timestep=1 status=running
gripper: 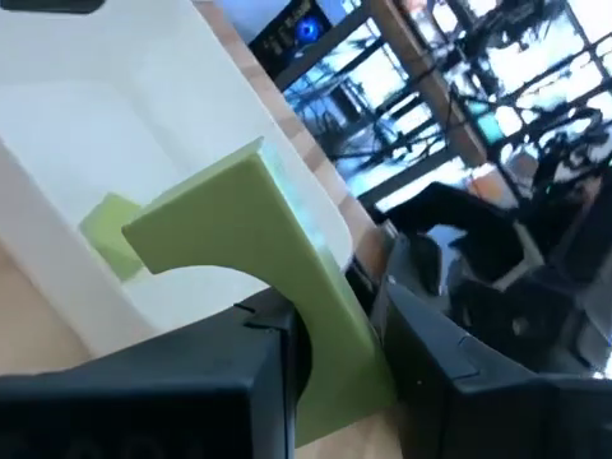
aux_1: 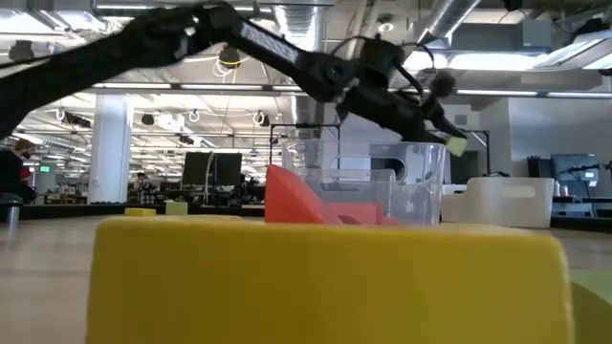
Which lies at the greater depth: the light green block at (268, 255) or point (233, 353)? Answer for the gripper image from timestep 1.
light green block at (268, 255)
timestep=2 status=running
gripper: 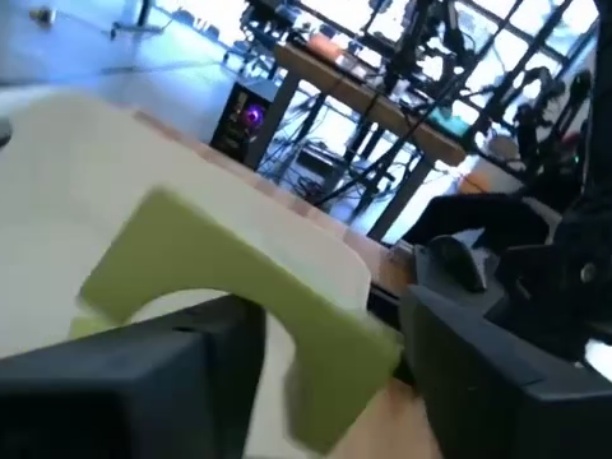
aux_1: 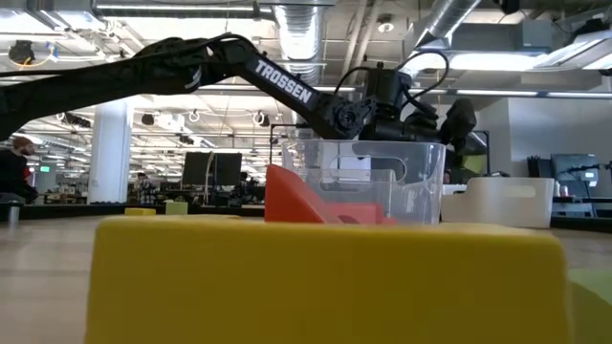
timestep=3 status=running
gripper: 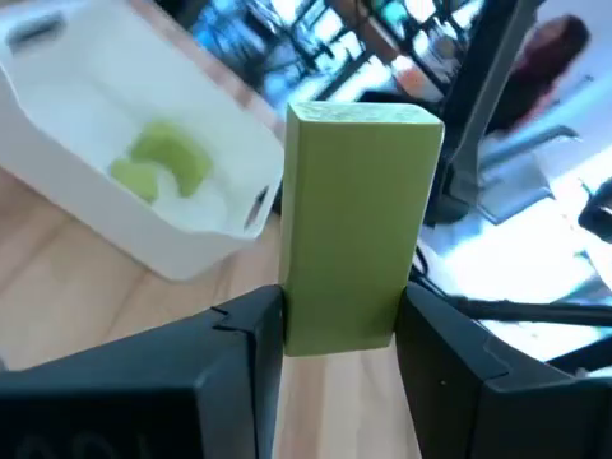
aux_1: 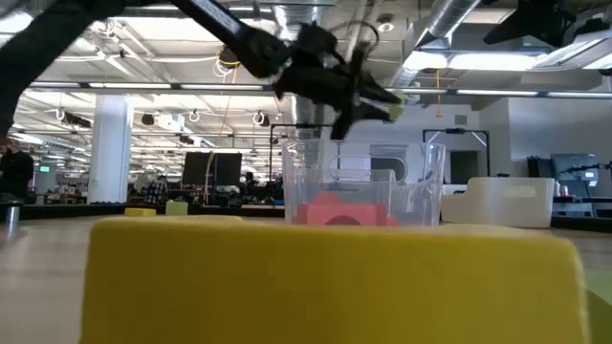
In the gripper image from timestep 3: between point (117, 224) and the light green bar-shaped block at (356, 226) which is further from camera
point (117, 224)
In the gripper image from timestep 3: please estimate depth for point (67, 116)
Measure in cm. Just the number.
32.8
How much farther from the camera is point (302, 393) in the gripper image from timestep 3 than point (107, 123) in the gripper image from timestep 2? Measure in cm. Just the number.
11.2
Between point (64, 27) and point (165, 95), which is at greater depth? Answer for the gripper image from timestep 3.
point (165, 95)
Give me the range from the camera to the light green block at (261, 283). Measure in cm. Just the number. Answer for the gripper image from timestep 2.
9.2
